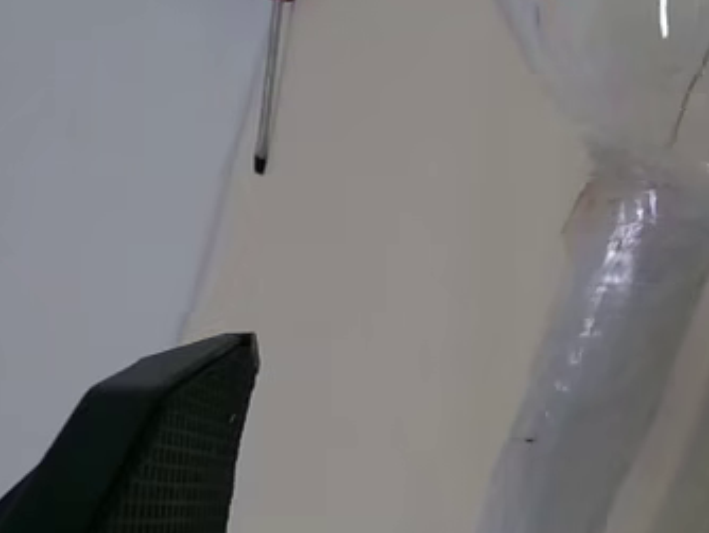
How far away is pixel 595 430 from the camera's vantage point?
0.352 ft

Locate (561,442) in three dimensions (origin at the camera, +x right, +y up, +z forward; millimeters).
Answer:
(27, -23, 108)

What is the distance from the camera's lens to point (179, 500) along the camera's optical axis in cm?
7.7

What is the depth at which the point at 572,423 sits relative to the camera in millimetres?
107

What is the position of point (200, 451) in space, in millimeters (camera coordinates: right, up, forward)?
(-15, -18, 83)

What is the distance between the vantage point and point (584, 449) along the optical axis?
10.8 cm

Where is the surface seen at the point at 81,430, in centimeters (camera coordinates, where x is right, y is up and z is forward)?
(-2.3, -1.4, 7.3)

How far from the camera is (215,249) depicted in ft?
1.78

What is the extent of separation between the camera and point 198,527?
8.2 cm

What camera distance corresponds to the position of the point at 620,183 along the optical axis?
0.10m

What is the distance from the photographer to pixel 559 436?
108 mm

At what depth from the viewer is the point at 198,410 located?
0.08m
